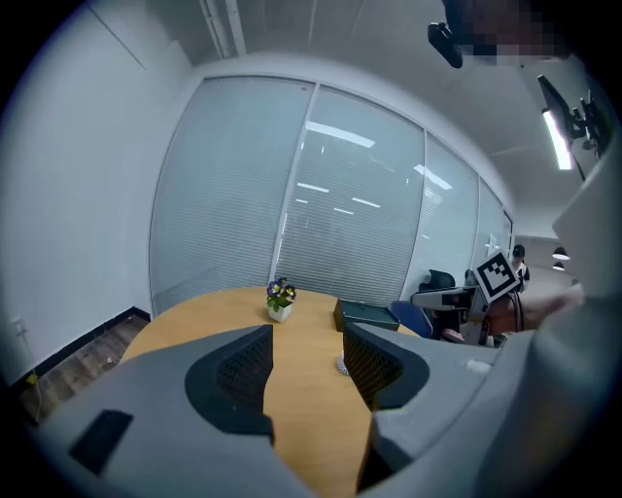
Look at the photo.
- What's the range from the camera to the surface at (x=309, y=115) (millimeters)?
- 898 millimeters
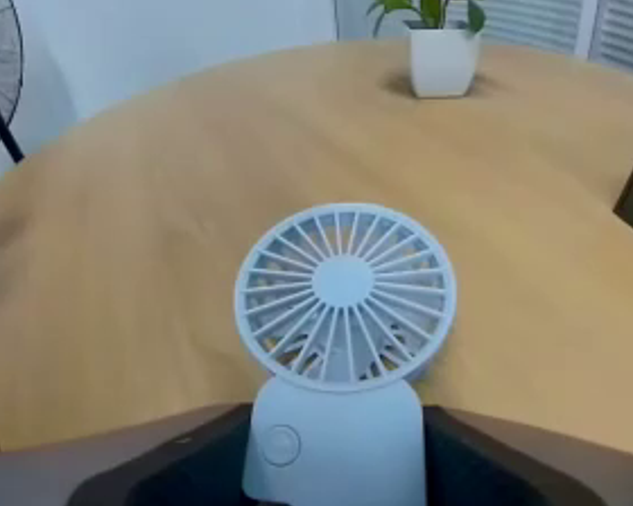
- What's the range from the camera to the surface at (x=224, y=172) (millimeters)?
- 263 millimeters
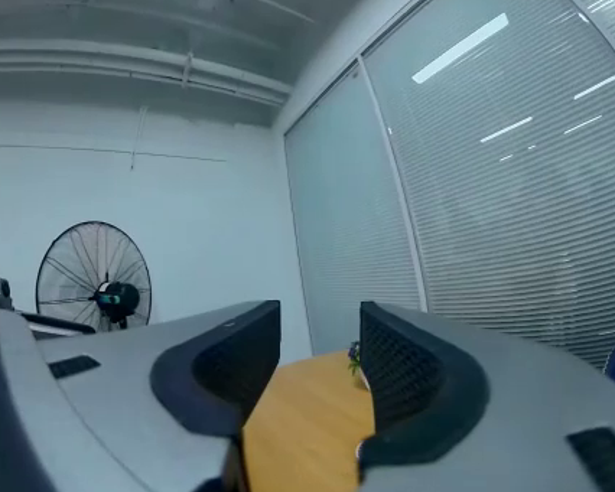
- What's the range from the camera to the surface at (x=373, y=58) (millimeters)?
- 992 millimeters
